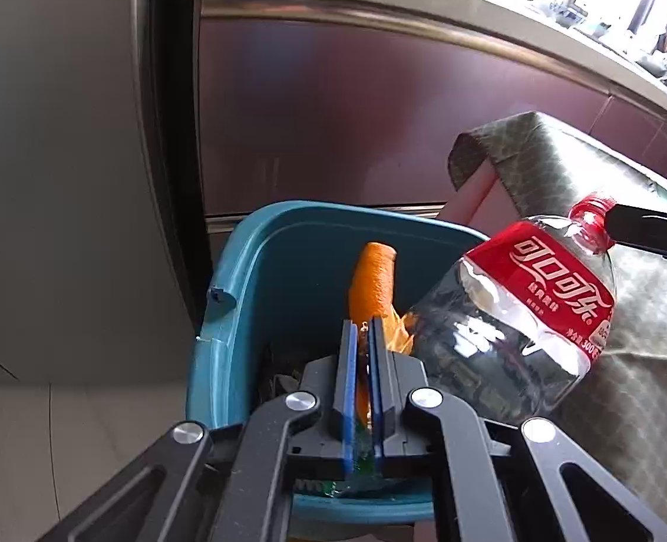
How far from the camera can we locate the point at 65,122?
0.810 ft

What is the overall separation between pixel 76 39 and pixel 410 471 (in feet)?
1.124

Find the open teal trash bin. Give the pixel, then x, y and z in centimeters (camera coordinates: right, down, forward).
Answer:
[261, 256], at (-4.6, -0.9, 22.9)

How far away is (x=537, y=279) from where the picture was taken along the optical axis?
0.133 meters

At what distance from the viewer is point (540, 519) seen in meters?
0.046

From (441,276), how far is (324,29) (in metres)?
0.287

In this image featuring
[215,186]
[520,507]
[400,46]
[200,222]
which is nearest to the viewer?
[520,507]

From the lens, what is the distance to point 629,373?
0.445ft

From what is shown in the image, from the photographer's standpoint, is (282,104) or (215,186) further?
(215,186)

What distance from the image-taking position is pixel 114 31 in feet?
0.668

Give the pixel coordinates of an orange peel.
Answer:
(372, 281)

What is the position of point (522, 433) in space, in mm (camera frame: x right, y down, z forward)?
(39, 35, 64)

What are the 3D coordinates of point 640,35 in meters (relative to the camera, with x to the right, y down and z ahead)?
(1.454, -1.086, 0.974)

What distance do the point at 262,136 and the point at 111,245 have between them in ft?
0.777

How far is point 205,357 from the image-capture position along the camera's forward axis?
166 millimetres

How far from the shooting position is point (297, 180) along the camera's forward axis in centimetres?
51.0

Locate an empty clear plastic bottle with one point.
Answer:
(508, 326)

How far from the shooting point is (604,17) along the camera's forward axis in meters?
0.809

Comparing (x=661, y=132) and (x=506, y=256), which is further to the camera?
(x=661, y=132)

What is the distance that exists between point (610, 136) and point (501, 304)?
2.525 ft

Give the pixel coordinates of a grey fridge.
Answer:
(31,120)
